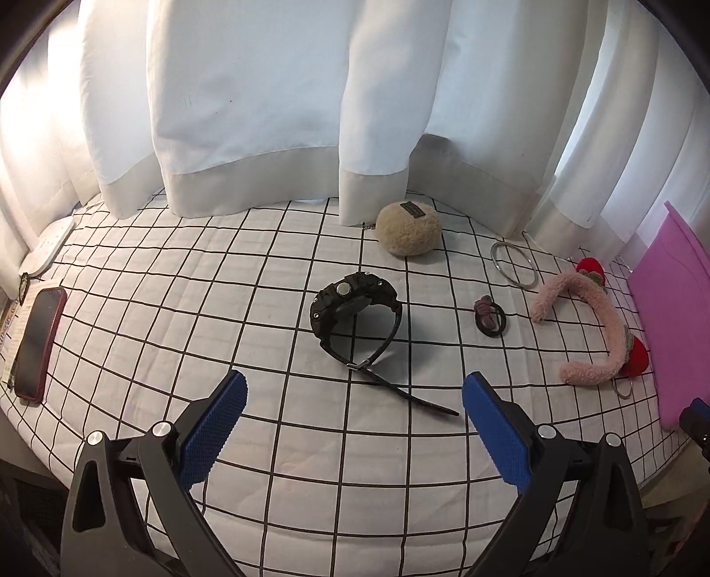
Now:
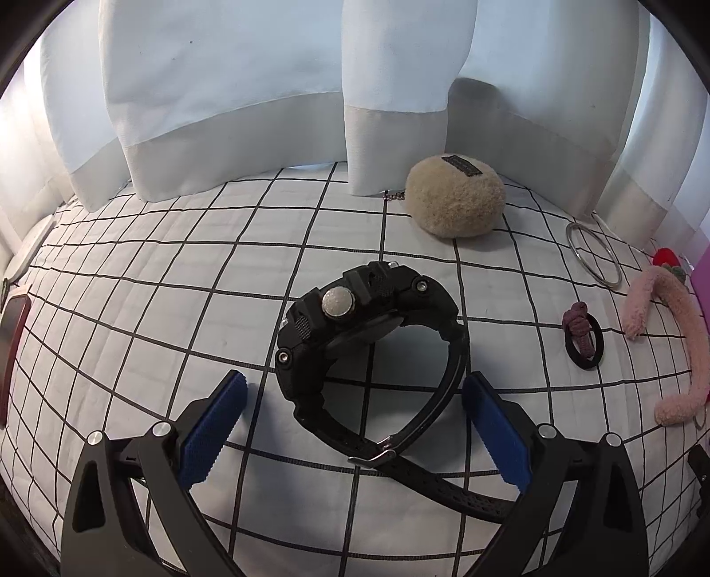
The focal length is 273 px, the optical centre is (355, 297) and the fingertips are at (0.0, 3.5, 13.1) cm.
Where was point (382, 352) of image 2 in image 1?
[360, 319]
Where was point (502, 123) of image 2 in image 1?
[452, 167]
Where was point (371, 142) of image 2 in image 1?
[355, 191]
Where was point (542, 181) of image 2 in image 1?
[480, 210]
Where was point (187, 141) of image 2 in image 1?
[221, 176]
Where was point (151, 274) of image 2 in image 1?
[204, 274]
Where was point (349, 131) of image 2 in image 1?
[341, 185]
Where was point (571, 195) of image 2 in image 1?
[502, 220]
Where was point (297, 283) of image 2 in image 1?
[310, 282]
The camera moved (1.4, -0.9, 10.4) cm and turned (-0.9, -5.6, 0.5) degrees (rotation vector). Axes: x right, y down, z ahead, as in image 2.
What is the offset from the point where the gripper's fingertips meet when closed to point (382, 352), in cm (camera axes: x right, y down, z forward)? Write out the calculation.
Match in image 1: (360, 319)
Lens distortion: small
With the camera's turn undone = (360, 319) rotated by (0.9, 5.6, -0.5) degrees = (387, 315)
Shift in y = 315 - 352 = -37 px
Pixels from centre = 315 - 297 = 18 px
Depth = (focal length * move down - pixels from centre * move ahead) / shift = (273 * (-0.9) - 18 * 10.4) / (-37) = (-245.7 - 187.2) / (-37) = -432.9 / (-37) = 11.7 cm
Right of the camera = (x - centre x) * depth / focal length = (382 - 355) * 11.7 / 273 = 1.2 cm
Down from the camera = (y - centre y) * depth / focal length = (352 - 297) * 11.7 / 273 = 2.4 cm
Offset = (right, down, depth) - fingertips = (1.2, 2.4, 11.7) - (0.0, 3.5, 13.1) = (1.2, -1.1, -1.4) cm
Would the fingertips close on that exact spot? maybe
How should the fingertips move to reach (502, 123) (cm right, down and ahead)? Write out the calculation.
Match in image 1: (452, 167)
Lens distortion: too large to triangulate
Depth ~ 19.4 cm
Right of the camera ~ 14.1 cm
Down from the camera ~ -16.6 cm
Offset = (right, down, depth) - fingertips = (14.1, -16.6, 19.4) - (0.0, 3.5, 13.1) = (14.1, -20.1, 6.3) cm
Would the fingertips close on that exact spot? no
